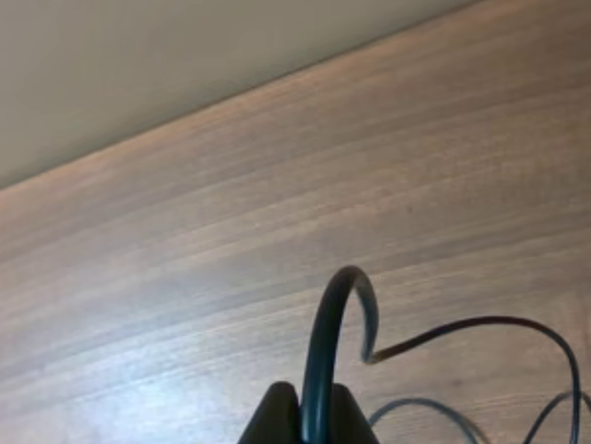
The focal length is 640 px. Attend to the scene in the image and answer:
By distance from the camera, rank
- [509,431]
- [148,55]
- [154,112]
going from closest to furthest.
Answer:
1. [509,431]
2. [148,55]
3. [154,112]

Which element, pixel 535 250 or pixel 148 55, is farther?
pixel 148 55

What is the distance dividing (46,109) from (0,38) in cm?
11.5

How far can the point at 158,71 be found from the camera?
649 mm

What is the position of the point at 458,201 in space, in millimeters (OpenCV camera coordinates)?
(138, -18, 536)

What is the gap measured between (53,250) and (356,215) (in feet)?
1.180

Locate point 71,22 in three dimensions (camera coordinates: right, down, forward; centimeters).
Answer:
(-20.4, -18.3, 57.5)

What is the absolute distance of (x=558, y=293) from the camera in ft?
1.564

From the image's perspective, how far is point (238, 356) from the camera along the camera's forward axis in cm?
57.7

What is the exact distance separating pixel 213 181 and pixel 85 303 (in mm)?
185

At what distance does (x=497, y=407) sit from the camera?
46.9cm

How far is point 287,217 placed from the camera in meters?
0.604

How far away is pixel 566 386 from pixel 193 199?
1.275 ft

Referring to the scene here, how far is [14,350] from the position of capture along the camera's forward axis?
2.287ft

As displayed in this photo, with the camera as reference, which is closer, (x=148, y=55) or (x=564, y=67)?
(x=564, y=67)

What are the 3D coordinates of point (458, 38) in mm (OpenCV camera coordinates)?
(155, -174, 589)

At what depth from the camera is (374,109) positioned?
0.603m

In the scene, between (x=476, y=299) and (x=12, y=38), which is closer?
(x=476, y=299)

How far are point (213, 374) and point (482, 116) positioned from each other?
13.03 inches

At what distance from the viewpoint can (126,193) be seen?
705mm

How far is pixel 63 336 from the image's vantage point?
673 mm

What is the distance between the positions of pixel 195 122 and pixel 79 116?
12.9 centimetres

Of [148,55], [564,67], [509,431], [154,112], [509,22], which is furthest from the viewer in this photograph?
[154,112]
